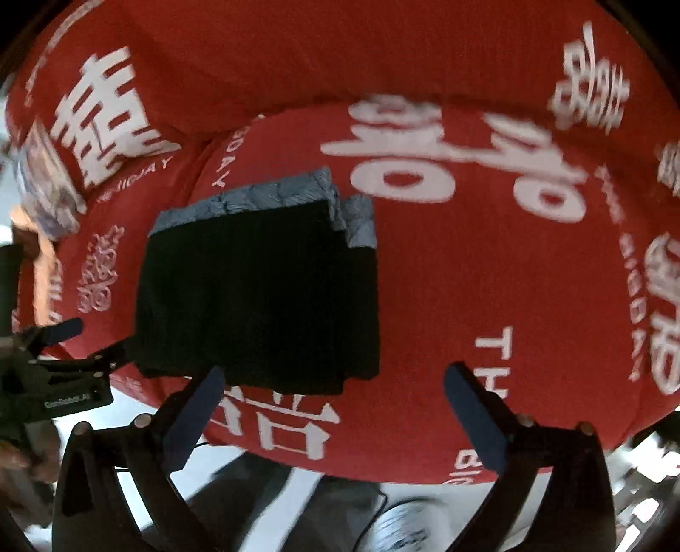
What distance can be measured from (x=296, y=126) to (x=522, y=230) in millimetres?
334

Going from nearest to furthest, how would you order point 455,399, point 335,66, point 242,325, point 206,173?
point 455,399 → point 242,325 → point 335,66 → point 206,173

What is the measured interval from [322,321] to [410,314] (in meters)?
0.095

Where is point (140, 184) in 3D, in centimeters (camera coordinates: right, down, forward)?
(-39.7, -21.5, 39.7)

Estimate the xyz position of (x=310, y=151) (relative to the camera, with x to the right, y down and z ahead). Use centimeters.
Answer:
(-3.2, -18.4, 31.4)

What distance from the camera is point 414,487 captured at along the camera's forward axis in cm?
60.0

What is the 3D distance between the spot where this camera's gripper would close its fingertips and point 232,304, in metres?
0.126

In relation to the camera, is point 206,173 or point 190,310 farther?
point 206,173

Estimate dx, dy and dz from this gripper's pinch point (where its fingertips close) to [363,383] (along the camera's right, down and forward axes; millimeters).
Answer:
(28, 55, 113)

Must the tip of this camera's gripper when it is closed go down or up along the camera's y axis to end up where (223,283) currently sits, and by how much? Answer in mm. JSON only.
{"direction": "up", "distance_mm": 43}

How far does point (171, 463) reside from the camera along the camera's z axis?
0.060 meters

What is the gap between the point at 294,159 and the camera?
1.041ft

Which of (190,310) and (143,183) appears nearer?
(190,310)

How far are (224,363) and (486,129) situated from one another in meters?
0.416

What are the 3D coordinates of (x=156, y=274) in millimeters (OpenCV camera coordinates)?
(-204, -17, 252)

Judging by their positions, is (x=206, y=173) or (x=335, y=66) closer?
(x=335, y=66)

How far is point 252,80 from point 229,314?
0.324 metres

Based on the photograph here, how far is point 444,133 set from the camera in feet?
0.896

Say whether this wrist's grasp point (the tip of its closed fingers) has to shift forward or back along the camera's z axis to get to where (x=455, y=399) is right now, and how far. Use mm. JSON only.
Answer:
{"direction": "back", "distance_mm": 35}

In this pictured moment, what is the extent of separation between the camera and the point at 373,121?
1.001 feet

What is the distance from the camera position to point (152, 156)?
40.9 centimetres

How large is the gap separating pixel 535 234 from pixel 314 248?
0.243 metres

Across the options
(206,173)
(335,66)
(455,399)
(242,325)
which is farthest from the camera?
(206,173)

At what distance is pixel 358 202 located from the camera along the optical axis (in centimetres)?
23.4

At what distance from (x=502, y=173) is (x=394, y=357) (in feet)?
0.827

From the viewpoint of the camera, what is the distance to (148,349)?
24.0cm

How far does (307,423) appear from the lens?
254 mm
